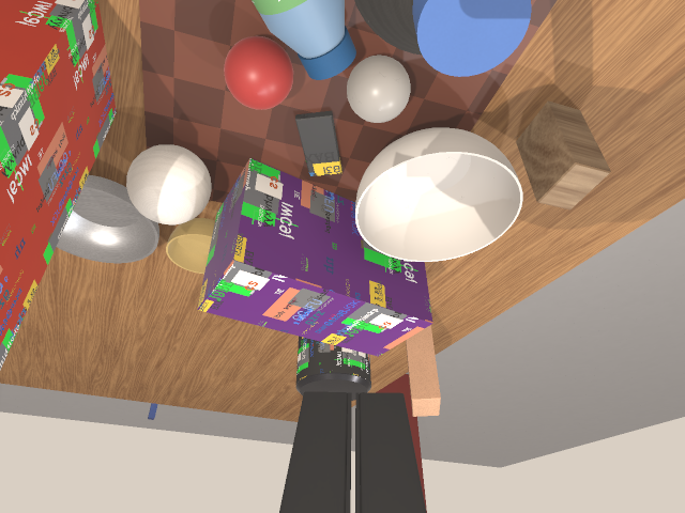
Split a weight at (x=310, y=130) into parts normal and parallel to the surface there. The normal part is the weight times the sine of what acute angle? 90°.
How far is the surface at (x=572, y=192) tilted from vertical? 90°.
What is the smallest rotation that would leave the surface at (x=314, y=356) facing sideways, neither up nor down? 0°.
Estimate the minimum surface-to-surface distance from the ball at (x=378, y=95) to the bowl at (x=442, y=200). 16mm.
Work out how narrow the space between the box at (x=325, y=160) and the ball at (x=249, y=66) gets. 28mm.
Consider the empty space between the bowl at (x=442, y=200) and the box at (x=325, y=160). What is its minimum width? 24mm.
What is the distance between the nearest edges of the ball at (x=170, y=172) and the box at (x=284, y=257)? 17mm.
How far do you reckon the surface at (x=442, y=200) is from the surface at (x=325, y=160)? 100mm.
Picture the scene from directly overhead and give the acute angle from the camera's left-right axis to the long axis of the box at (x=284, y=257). 32°.
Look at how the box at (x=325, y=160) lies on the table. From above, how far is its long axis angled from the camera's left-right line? 83°.
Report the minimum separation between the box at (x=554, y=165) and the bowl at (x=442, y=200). 8mm.
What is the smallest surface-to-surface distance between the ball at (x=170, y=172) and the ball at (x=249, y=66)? 63mm.
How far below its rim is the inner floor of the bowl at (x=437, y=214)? 49mm.
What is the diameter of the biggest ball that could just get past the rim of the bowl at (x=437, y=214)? 110mm.
